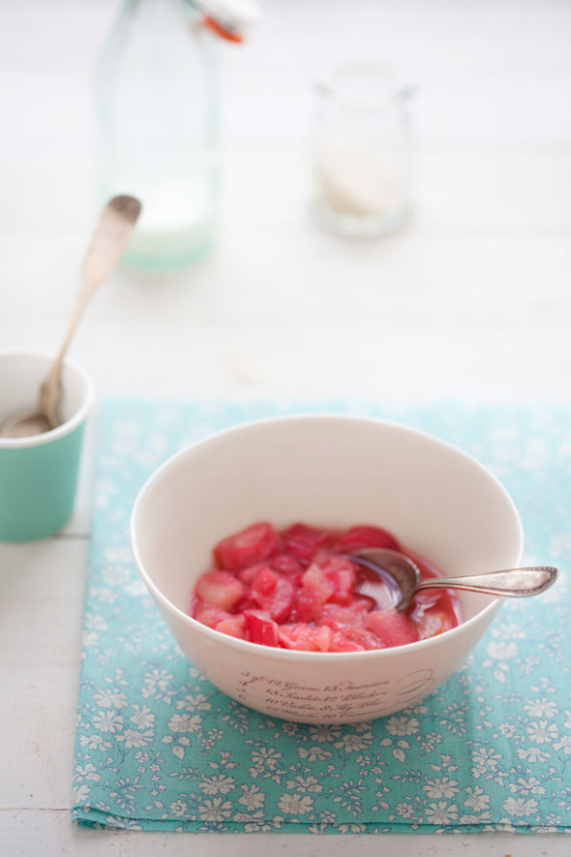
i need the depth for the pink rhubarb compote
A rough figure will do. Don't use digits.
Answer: five hundred ninety-five millimetres
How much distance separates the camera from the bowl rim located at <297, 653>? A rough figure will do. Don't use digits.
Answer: five hundred seventeen millimetres
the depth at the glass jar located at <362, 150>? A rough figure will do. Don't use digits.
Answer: eight hundred seventy millimetres
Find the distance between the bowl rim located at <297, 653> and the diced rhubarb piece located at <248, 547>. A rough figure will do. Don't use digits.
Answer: one hundred eight millimetres
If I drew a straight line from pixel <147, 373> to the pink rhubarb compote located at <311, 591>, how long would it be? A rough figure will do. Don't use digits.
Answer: two hundred fifteen millimetres
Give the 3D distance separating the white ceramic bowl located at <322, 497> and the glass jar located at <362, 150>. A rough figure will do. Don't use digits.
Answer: two hundred ninety-nine millimetres
